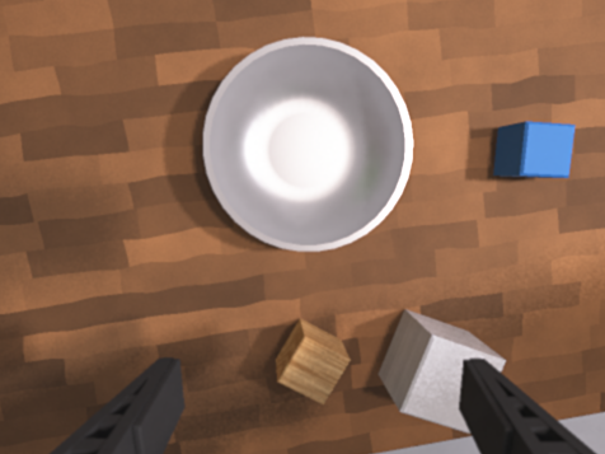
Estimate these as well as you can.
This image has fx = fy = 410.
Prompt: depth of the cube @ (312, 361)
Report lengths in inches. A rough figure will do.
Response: 8 inches

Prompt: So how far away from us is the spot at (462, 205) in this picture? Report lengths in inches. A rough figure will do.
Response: 9 inches

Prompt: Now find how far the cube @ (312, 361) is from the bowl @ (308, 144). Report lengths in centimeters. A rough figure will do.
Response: 11 centimeters

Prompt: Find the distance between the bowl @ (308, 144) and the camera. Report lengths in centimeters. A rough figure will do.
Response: 21 centimeters

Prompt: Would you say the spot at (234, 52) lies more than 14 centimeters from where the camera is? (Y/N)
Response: Y

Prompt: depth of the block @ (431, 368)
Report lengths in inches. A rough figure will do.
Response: 8 inches

